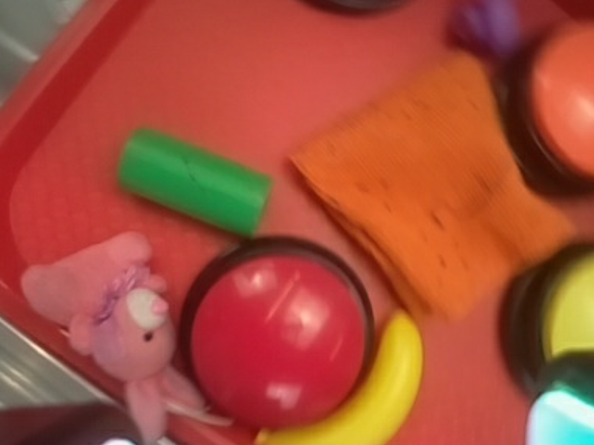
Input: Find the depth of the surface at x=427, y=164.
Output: It's roughly 22.5 cm from the lens.
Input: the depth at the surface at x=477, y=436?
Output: 24.2 cm from the camera.
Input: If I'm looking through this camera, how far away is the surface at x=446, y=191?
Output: Approximately 22.6 cm.
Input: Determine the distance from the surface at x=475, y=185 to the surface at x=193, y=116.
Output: It comes to 13.2 cm.
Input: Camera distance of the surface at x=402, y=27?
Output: About 25.2 cm from the camera.
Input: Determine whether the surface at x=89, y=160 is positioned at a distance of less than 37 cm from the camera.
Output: Yes.
